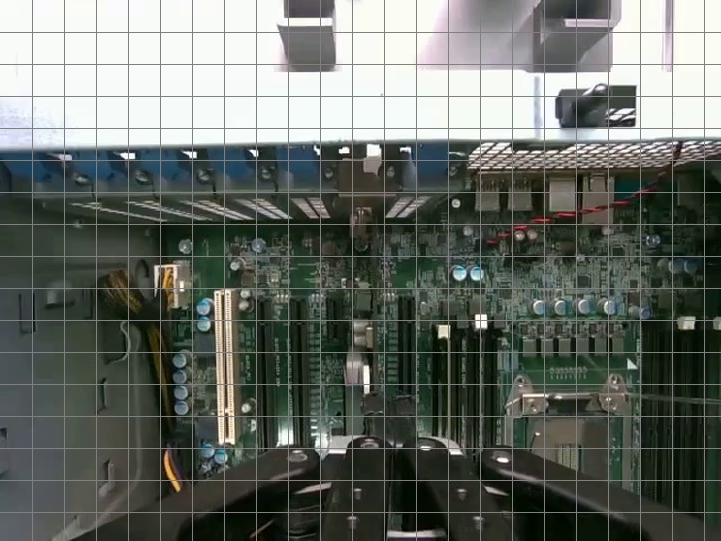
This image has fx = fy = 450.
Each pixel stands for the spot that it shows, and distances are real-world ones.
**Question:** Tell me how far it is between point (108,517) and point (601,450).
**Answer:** 26.5 cm

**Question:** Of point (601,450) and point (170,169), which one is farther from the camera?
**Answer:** Point (601,450)

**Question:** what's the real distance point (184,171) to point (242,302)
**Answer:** 11.8 cm

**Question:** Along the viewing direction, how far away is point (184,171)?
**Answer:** 13.9 cm

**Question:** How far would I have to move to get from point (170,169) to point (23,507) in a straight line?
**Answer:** 12.7 cm

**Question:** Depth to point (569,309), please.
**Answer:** 25.8 cm

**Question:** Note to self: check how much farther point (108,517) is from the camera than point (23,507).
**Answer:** 5.1 cm

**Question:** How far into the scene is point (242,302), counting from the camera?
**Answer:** 24.7 cm

